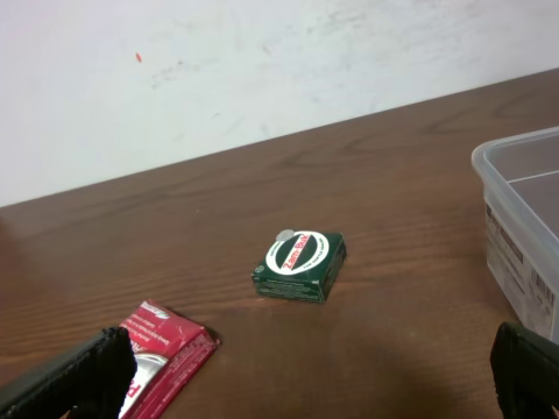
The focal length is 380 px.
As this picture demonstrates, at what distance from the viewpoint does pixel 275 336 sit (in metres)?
0.296

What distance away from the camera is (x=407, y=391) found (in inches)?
9.13

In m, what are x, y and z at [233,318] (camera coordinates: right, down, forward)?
(-0.039, 0.092, 0.324)

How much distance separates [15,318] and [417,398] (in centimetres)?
40.4

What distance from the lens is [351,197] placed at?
42.2 cm

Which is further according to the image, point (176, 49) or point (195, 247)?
point (176, 49)

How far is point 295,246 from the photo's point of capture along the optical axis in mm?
333

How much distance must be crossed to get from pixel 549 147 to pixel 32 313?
49.6 cm

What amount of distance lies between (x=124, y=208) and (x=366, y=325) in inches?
15.91

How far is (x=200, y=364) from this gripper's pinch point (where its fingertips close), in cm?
22.3

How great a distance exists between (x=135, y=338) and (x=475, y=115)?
19.03 inches

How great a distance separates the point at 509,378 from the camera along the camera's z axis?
3.28 inches

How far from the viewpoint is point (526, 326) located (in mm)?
235

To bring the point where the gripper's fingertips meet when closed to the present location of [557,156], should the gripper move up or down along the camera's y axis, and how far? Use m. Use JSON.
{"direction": "up", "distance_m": 0.071}

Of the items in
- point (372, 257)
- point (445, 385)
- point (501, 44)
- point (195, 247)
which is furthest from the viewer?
point (501, 44)

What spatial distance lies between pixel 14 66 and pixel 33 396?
2.121ft

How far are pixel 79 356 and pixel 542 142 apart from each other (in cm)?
28.5

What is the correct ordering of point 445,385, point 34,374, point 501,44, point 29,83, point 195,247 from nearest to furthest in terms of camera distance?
point 34,374 → point 445,385 → point 195,247 → point 501,44 → point 29,83

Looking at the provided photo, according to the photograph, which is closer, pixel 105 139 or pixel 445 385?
pixel 445 385

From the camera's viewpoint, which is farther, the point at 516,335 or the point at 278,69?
the point at 278,69

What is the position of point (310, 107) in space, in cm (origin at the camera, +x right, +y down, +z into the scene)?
(4.9, -15.9, 58.8)

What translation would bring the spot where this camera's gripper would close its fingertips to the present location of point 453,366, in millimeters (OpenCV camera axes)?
(107, 67, 141)

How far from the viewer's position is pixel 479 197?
0.361 meters

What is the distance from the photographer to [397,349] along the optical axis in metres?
0.257

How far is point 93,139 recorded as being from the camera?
2.040 feet

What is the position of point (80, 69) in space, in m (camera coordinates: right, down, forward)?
(-0.287, -0.204, 0.563)

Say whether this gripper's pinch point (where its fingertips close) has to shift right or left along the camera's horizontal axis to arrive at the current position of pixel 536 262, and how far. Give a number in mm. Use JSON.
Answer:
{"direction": "right", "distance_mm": 125}
